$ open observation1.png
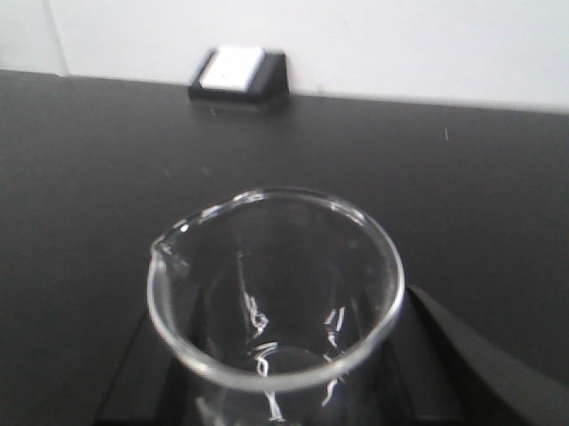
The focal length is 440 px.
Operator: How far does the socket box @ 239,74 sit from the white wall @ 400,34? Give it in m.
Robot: ~0.261 metres
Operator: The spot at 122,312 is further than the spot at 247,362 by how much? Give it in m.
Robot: ~0.184 metres
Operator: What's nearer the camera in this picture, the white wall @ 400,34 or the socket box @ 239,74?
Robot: the white wall
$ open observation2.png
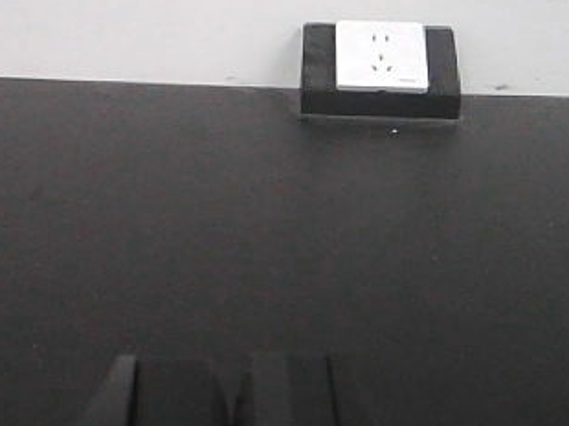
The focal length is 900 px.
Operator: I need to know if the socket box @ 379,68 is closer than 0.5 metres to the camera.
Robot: no
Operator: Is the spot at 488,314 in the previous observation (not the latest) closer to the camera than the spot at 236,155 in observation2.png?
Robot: yes
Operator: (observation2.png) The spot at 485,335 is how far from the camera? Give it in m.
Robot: ~0.489 metres
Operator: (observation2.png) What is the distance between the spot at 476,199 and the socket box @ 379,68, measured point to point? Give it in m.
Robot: ~0.220 metres
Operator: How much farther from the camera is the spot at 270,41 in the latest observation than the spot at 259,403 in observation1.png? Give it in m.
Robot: 0.805 metres
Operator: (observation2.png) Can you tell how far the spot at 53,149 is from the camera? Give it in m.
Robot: ~0.714 metres
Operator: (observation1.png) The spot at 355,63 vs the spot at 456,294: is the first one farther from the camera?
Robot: yes
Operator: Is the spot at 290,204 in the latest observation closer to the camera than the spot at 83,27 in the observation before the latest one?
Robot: yes
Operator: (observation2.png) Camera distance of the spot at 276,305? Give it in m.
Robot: ~0.506 metres
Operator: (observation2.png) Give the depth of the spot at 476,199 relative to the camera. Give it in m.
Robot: ~0.662 metres
